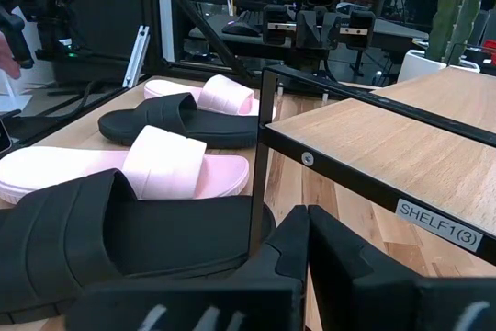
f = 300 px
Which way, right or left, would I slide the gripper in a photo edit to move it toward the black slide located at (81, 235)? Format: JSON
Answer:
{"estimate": "left"}
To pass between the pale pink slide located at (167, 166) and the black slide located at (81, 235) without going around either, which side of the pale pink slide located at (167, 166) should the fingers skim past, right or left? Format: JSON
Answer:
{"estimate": "left"}
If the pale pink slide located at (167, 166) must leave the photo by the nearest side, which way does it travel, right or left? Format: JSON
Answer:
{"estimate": "left"}
